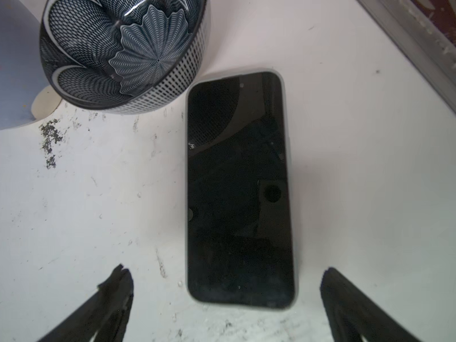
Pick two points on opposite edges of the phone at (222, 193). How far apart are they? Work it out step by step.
Physical size ~ 7.0 cm
Edges: (186, 196), (287, 189)
Size in pixels = sqrt((287 - 186)**2 + (196 - 189)**2) = 101 px
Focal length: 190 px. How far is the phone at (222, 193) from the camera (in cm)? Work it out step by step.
Distance from the camera = focal length * physical size / size in pixels = 190 * 7.0 / 101 = 13.2 cm
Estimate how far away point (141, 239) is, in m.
0.152
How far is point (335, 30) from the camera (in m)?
0.140
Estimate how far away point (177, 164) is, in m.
0.154
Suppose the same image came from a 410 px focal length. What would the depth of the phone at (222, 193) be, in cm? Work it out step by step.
Distance from the camera = focal length * physical size / size in pixels = 410 * 7.0 / 101 = 28.4 cm
